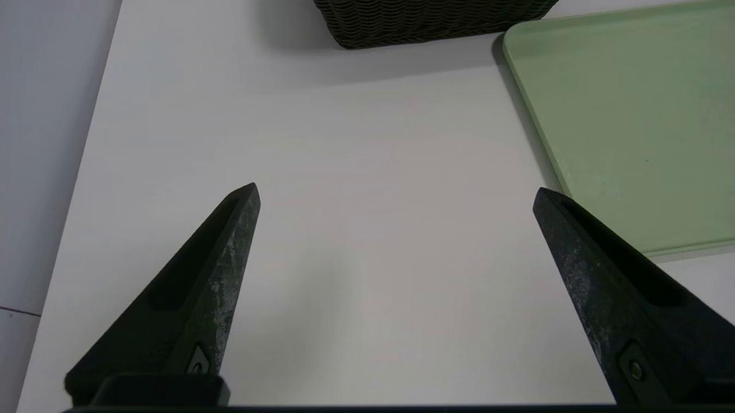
nearer the camera? the surface at column 442, row 214 or the surface at column 483, row 86 surface at column 442, row 214
depth from camera for the surface at column 578, row 382
Give it in meters. Leave out the unit. 0.247
Calculate the distance from the green tray near column 631, row 115 to the surface at column 578, row 382. Give it in meters. Leave out the unit. 0.252
What's the z-distance of the green tray near column 631, row 115 from the camera? Give it in meters. Leave out the unit. 0.345
What is the distance between the camera and the surface at column 528, row 77? Give it in meters. Leave out the unit. 0.370
How far apart, point to point, are the surface at column 483, row 86 and the surface at column 61, row 22? Give it in meters. Leave out the unit. 0.422
